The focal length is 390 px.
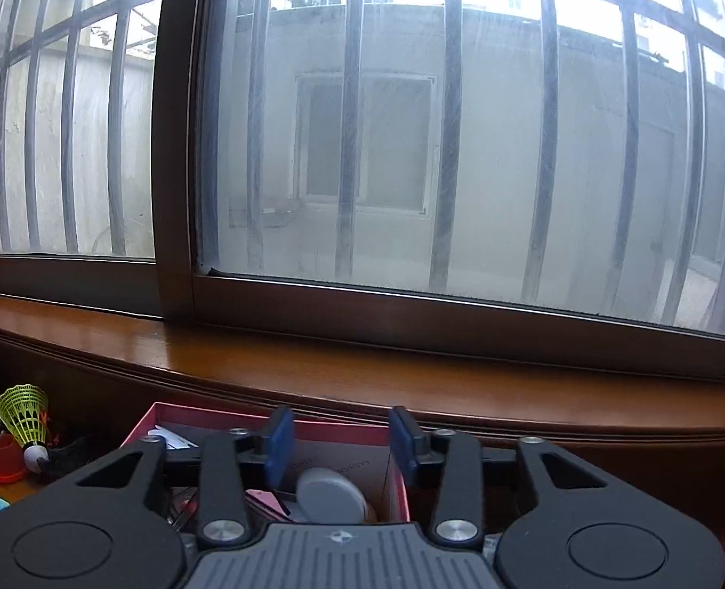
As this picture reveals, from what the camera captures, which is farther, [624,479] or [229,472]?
[624,479]

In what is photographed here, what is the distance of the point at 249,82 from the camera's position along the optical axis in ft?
1.25

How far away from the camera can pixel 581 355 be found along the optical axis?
32.5cm

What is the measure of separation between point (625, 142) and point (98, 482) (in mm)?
550

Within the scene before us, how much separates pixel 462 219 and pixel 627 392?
26.4cm

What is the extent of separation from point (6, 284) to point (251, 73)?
1.699 feet

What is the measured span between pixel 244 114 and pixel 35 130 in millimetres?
477

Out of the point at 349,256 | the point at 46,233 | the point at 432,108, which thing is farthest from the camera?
the point at 46,233

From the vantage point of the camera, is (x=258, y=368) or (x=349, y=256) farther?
(x=349, y=256)

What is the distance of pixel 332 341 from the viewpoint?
13.92 inches

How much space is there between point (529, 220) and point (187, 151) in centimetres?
37.6

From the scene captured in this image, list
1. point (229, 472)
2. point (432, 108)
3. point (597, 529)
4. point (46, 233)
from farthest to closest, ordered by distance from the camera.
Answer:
point (46, 233)
point (432, 108)
point (229, 472)
point (597, 529)

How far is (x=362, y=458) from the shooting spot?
0.24m

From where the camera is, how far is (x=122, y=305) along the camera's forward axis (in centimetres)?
42.3

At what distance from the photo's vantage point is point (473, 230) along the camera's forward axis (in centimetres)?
45.2

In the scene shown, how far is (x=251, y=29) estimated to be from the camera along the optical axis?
1.161 ft

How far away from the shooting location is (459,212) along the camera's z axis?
449 mm

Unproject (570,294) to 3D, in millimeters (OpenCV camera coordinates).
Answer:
(261, -3, 452)

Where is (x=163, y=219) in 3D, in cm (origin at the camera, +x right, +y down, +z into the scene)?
(-18.9, -7.4, 34.2)

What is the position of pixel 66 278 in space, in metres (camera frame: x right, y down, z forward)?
(-0.400, -0.029, 0.431)

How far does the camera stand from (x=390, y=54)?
0.40 metres

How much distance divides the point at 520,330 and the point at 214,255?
29.6 centimetres

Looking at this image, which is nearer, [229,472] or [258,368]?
[229,472]
